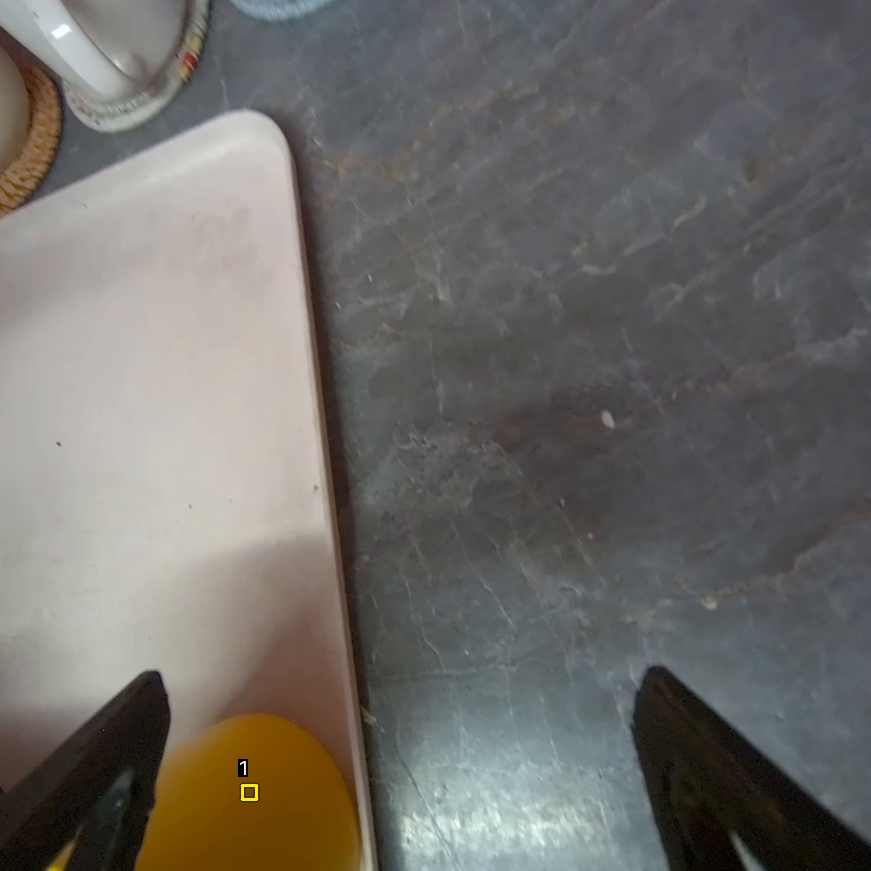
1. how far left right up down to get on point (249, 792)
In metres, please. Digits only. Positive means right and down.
-0.043, +0.074
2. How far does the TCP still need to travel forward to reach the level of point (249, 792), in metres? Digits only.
0.025
